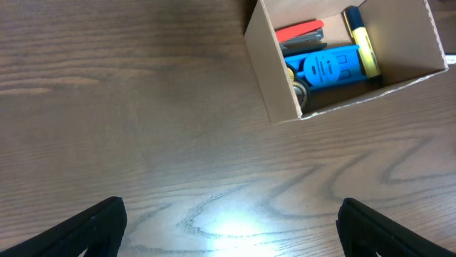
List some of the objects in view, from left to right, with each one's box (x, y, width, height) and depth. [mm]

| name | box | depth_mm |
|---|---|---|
| cardboard box | [244, 0, 204, 124] | 282 |
| blue plastic case | [285, 45, 83, 46] | 327 |
| black tape roll | [292, 79, 19, 32] | 315 |
| yellow highlighter pen | [343, 6, 38, 75] | 339 |

